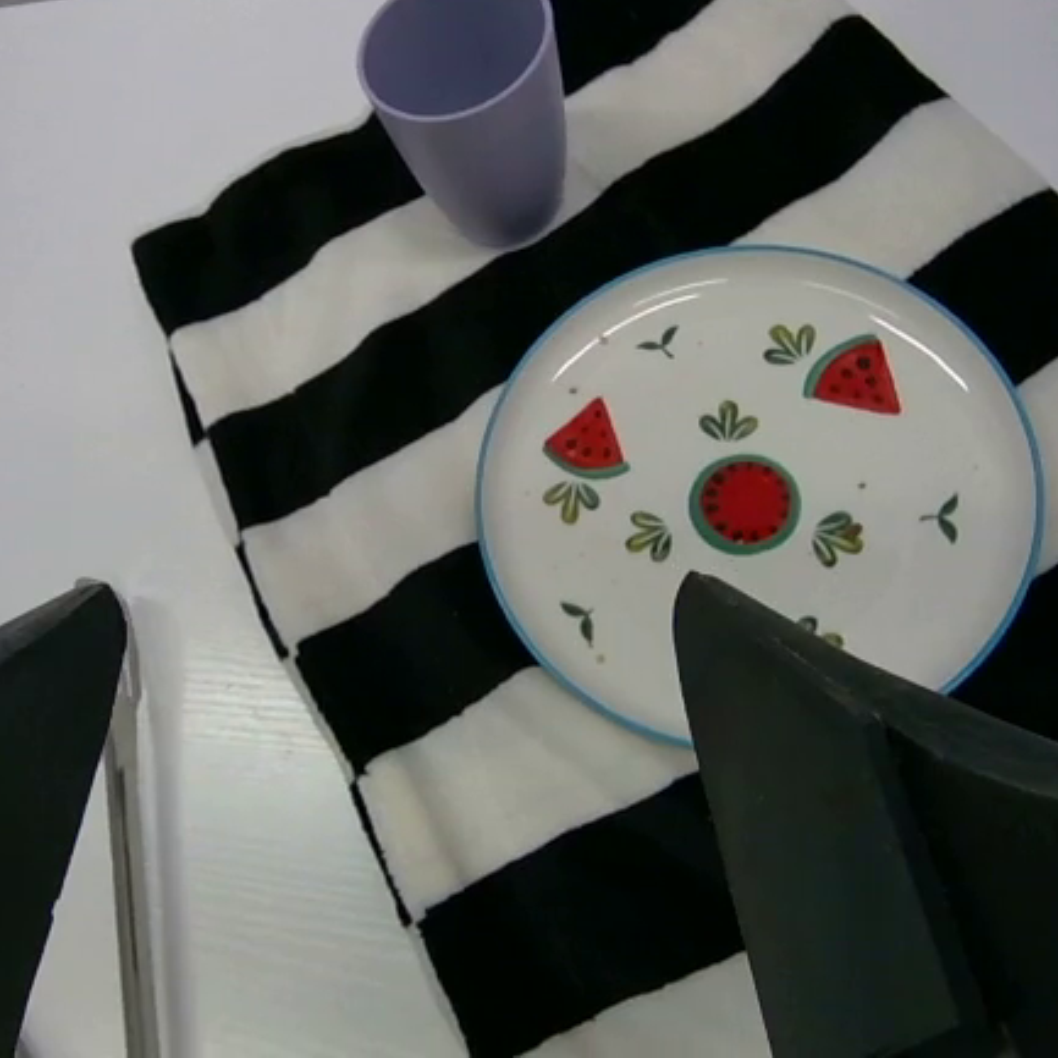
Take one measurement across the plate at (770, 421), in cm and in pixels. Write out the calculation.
Physical span ≈ 20.7 cm
Edge pixels: (480, 542), (1030, 428)
Span in pixels = √((1030 - 480)² + (542 - 428)²) = 562 px
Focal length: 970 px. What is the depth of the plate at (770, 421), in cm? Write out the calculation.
Depth = focal length · physical span / span in pixels = 970 · 20.7 / 562 = 35.7 cm
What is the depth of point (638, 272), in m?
0.41
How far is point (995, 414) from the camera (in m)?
0.36
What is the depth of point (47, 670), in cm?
12.1
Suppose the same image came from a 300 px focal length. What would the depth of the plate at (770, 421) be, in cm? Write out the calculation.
Depth = focal length · physical span / span in pixels = 300 · 20.7 / 562 = 11.0 cm
